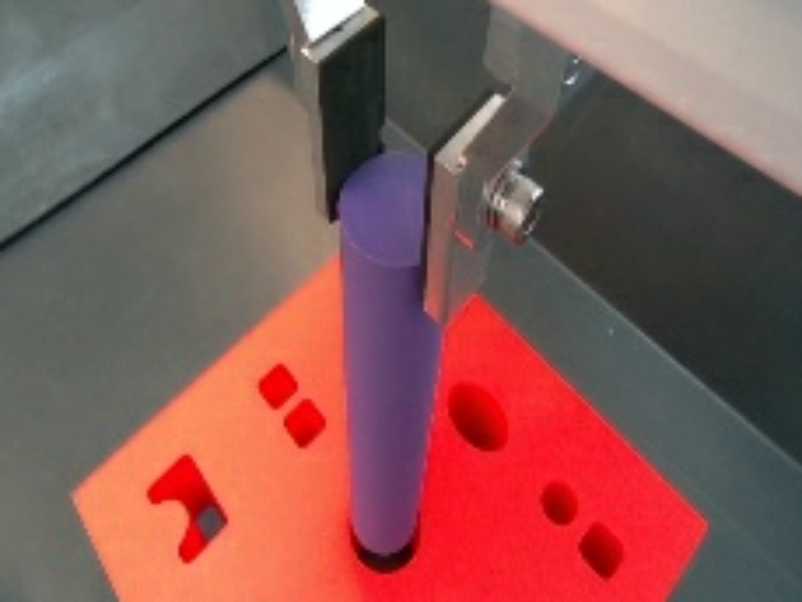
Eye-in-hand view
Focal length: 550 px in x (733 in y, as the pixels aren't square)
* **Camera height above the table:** 0.307 meters.
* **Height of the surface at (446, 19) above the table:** 0.086 meters.
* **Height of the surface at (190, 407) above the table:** 0.050 meters.
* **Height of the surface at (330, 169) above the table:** 0.208 meters.
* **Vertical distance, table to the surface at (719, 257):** 0.062 meters.
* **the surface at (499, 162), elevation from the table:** 0.228 meters.
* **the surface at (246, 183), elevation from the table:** 0.000 meters.
